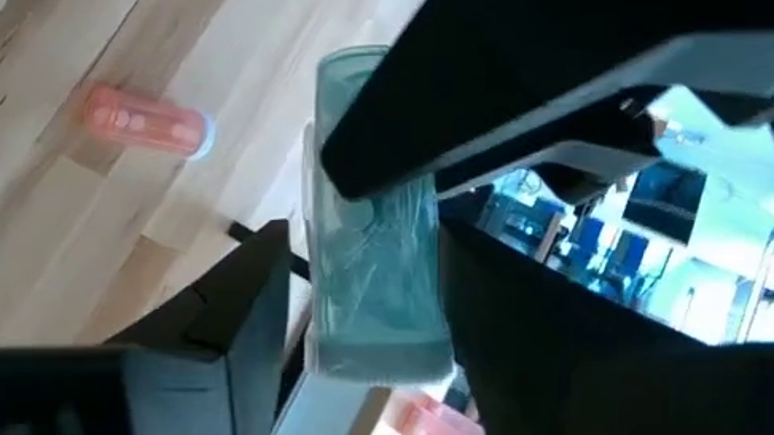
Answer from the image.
What's the overall length of the red bottle? I need it in centimeters. Round it.
Approximately 7 centimetres

